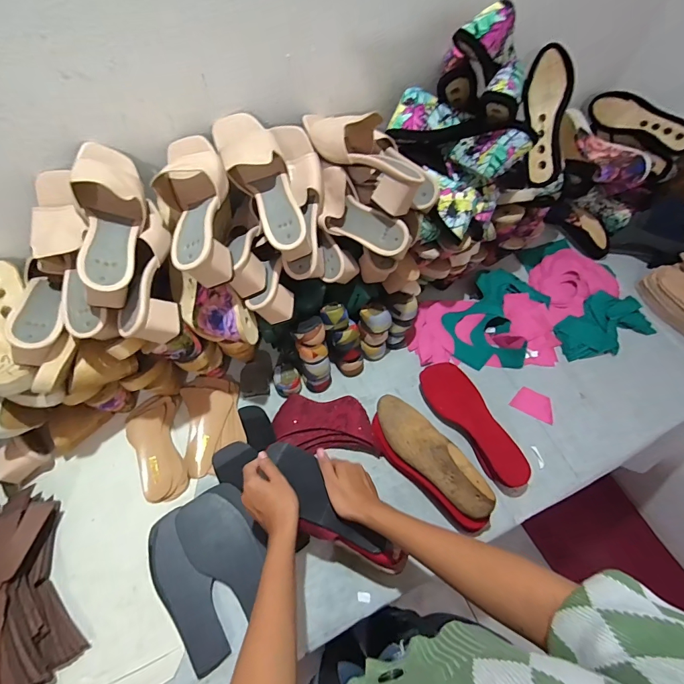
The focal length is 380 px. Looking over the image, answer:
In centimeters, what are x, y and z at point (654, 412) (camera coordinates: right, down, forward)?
(60.5, 13.7, 73.2)

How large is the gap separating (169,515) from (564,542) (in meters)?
1.028

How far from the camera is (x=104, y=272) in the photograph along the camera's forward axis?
0.450 m

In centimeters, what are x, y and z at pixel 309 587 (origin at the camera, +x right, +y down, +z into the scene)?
(-4.9, 36.6, 56.6)

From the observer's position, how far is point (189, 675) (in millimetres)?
506

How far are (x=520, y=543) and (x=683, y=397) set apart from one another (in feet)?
2.515

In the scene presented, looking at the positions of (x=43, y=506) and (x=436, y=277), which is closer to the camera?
(x=43, y=506)

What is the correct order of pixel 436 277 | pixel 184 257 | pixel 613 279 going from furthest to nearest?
pixel 613 279 > pixel 436 277 > pixel 184 257

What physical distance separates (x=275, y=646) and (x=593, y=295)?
34.02 inches

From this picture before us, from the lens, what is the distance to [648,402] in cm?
74.4

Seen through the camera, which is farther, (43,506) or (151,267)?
(43,506)

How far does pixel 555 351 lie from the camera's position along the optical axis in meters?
0.791

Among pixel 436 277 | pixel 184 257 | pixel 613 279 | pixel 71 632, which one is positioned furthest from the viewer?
pixel 613 279

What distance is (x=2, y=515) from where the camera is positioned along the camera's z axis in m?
0.543

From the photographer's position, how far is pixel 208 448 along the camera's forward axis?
0.656 m

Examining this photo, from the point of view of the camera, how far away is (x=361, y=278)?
685 mm

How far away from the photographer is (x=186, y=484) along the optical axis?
24.71 inches

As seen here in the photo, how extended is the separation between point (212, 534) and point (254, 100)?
66.4 cm

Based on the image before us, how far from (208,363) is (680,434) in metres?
1.302

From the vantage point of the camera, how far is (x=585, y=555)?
99.8 cm

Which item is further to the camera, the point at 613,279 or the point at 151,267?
the point at 613,279

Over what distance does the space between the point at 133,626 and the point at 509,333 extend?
803mm

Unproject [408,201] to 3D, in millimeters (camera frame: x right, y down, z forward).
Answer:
(96, -205, 551)
